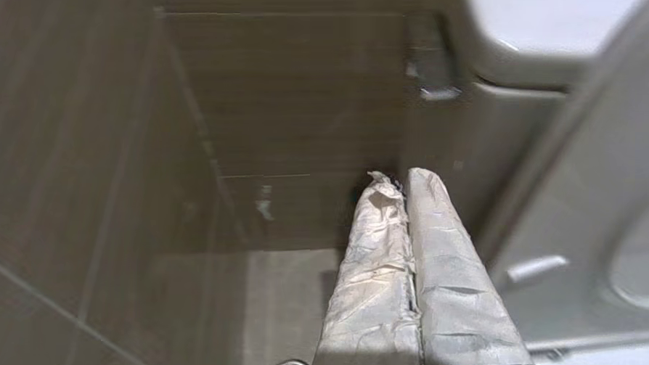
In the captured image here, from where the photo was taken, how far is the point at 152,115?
0.523 m

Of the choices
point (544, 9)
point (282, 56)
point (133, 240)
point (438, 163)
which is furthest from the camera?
point (282, 56)

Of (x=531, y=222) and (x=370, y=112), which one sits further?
(x=370, y=112)

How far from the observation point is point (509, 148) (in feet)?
0.988

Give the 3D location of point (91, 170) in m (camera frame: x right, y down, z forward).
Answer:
(-0.188, -0.009, 0.392)

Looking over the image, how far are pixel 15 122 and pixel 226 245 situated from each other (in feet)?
1.749

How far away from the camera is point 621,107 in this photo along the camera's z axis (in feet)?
0.841

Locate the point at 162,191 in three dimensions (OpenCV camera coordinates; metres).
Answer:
(-0.181, 0.011, 0.540)

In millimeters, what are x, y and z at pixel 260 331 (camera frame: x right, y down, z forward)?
(-125, 290, 907)

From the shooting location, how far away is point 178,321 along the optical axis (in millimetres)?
567

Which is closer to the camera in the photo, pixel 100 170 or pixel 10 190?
pixel 10 190

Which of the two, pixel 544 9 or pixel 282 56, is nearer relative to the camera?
pixel 544 9

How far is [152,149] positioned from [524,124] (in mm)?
386

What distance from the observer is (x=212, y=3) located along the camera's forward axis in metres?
0.535

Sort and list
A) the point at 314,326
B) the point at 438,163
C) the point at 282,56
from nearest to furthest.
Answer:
the point at 438,163 < the point at 282,56 < the point at 314,326

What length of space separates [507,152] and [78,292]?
1.070ft

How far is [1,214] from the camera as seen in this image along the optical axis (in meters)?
0.285

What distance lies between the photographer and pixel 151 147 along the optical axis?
1.702 ft

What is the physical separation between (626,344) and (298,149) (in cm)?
50.2

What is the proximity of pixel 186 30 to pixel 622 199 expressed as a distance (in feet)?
1.563

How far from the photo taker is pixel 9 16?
0.307 metres

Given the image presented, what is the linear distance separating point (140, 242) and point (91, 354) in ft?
0.432

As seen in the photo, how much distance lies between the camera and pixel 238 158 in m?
0.730
